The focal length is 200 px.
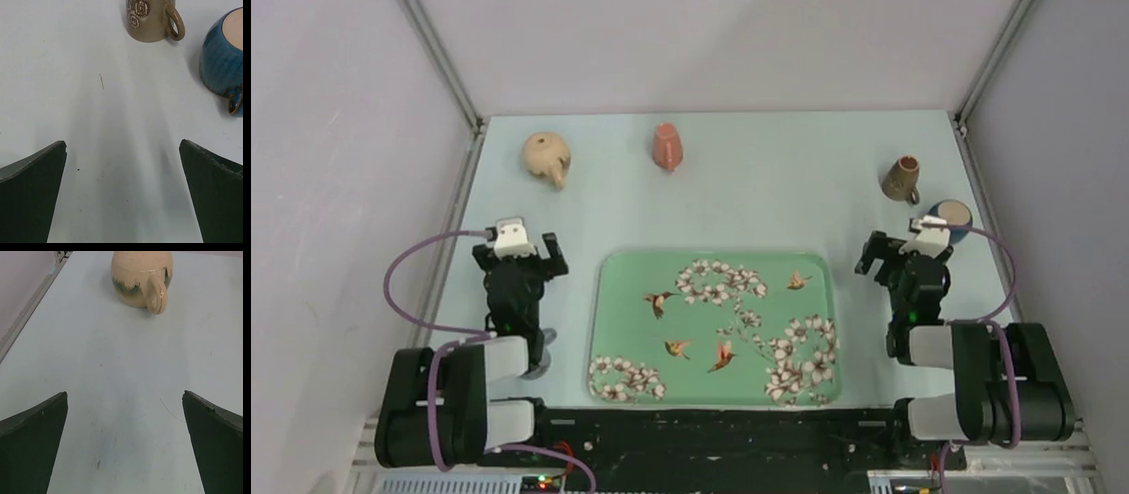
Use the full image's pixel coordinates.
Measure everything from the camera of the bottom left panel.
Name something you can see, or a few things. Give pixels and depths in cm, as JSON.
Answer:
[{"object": "beige mug", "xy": [141, 276], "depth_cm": 28.7}]

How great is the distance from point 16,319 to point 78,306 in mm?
134

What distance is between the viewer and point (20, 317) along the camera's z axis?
38.5cm

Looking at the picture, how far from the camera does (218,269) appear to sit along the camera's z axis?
405 millimetres

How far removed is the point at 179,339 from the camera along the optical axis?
11.87 inches

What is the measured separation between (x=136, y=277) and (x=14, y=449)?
27.8cm

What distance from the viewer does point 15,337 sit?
0.320 metres

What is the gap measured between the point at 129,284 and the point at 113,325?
67 mm

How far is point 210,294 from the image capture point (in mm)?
360

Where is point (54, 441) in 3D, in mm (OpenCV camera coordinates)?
(-42, 43, 126)

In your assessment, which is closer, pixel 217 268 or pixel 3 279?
pixel 3 279

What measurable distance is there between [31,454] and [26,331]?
268 millimetres

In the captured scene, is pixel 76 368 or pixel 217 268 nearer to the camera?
pixel 76 368

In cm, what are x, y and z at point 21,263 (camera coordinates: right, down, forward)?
(-19.5, -21.4, 39.2)

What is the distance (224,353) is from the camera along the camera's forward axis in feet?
0.935

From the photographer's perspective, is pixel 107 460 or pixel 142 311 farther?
pixel 142 311

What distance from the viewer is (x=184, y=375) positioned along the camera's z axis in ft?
0.872

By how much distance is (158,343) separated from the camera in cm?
29.8
